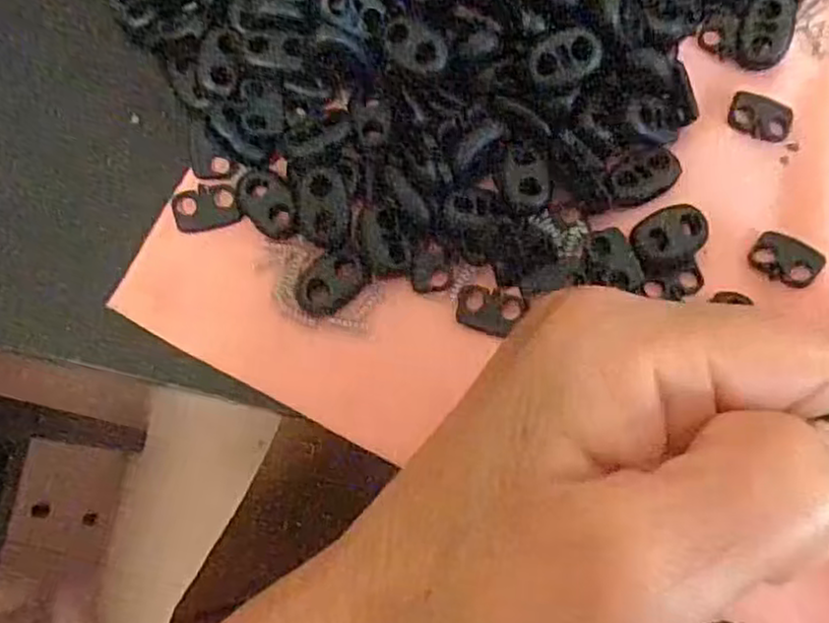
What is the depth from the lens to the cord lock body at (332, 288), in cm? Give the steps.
Edge pixels: (354, 258), (303, 311)
Physical size across the view ≈ 2.0 cm
Size in pixels = sqrt((354 - 303)^2 + (311 - 258)^2) = 74 px
Focal length ≈ 720 px
Depth = focal length * physical size / size in pixels = 720 * 2.0 / 74 = 19.5 cm
